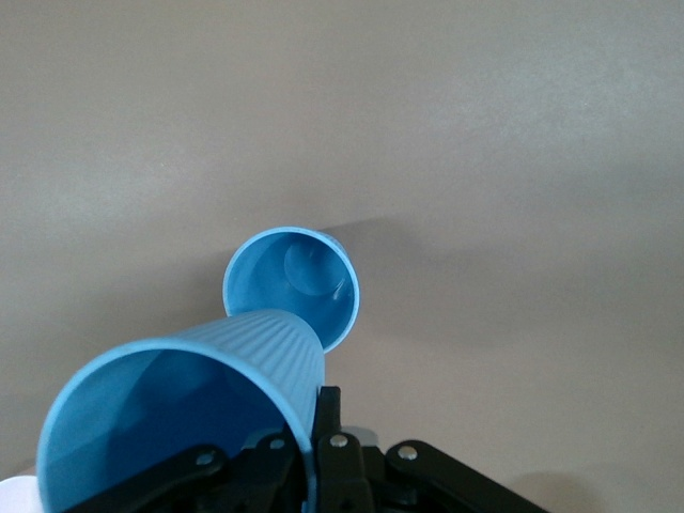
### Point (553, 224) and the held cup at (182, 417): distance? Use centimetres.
About 29.6 centimetres.

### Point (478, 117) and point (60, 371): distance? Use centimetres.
About 44.4 centimetres.

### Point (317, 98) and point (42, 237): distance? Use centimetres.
About 28.0 centimetres.

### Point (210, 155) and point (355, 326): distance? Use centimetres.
About 19.0 centimetres.

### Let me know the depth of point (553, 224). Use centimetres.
It's 32.8 centimetres away.

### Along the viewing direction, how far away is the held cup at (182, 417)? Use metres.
Estimated at 0.186 metres.

